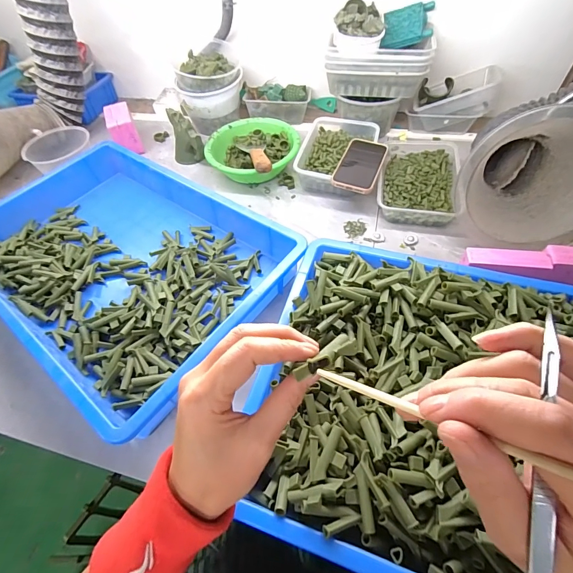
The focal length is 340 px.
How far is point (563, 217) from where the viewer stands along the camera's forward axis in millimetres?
555

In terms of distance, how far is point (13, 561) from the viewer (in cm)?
100.6

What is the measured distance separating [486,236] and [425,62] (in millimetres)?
377

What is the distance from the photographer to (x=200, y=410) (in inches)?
8.01

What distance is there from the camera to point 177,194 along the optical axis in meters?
0.661

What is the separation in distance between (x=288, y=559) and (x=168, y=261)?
483 mm

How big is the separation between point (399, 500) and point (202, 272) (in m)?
0.425

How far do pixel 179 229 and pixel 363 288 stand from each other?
0.395 metres

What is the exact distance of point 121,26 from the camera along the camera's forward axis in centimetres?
88.4

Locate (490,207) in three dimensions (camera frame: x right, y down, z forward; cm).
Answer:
(35.9, -14.1, 61.2)

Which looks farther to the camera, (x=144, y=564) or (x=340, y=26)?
(x=340, y=26)

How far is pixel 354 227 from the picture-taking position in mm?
647

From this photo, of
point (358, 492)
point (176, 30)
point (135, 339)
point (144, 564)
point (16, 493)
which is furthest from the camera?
point (16, 493)

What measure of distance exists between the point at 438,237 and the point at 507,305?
23.0 cm

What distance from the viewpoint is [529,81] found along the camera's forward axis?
29.79 inches

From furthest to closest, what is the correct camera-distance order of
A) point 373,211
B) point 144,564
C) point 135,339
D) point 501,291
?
point 373,211 > point 135,339 > point 501,291 > point 144,564

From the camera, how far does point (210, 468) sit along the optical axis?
21.1 centimetres

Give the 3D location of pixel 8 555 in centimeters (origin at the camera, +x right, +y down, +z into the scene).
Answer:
(-82.6, 79.4, 101.0)

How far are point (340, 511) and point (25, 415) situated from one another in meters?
0.444

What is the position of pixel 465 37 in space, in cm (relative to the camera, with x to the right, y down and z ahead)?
(39.5, -55.2, 75.3)

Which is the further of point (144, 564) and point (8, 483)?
point (8, 483)

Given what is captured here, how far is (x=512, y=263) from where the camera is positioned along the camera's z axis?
19.70 inches

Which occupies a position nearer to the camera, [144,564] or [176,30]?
[144,564]
